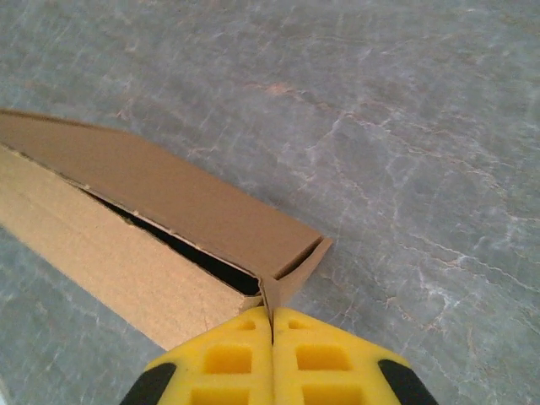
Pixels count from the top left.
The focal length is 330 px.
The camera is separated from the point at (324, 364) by 7 cm.
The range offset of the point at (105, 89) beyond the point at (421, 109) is 7 cm.
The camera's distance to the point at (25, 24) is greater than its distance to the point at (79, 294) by 7 cm.
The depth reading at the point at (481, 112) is 25 cm.
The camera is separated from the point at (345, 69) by 27 cm.
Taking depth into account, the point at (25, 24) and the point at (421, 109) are 42 cm apart.
